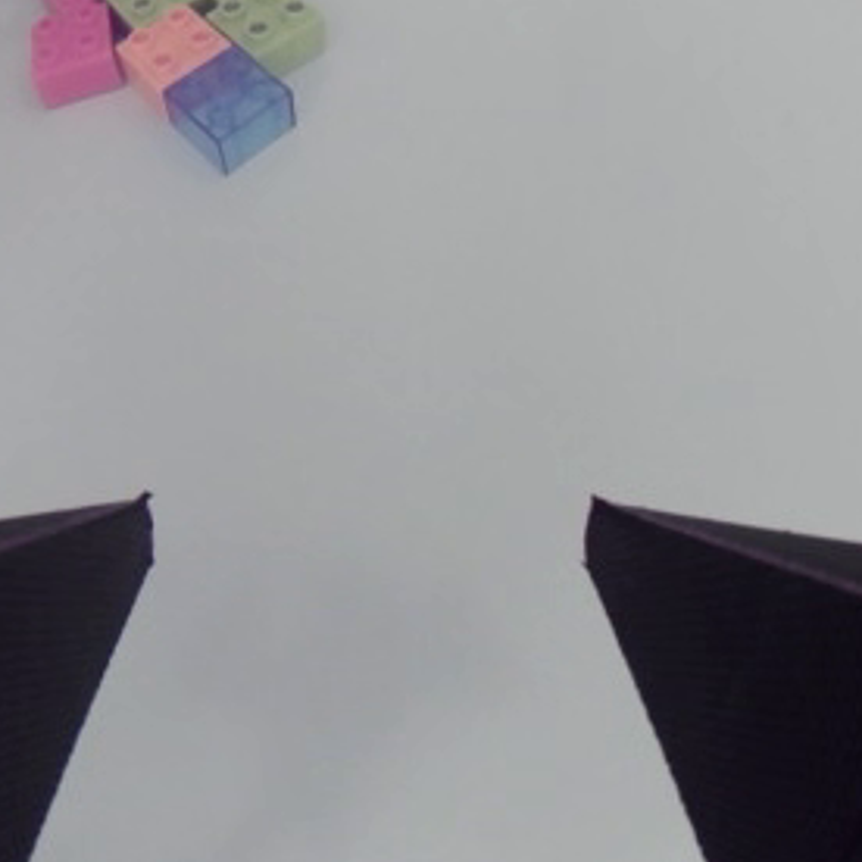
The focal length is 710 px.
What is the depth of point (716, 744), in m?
0.063
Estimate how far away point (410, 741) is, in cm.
16.9
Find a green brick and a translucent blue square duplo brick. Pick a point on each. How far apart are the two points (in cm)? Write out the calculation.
Green brick: at (270, 23), depth ~ 22.7 cm
Translucent blue square duplo brick: at (229, 101), depth ~ 21.9 cm
Difference across the image ~ 3.4 cm
Depth difference = 22.7 - 21.9 = 0.8 cm
Straight-line distance = sqrt(difference across the image**2 + depth difference**2) = sqrt(3.4**2 + 0.8**2) = 3.5 cm
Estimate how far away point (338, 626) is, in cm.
18.0
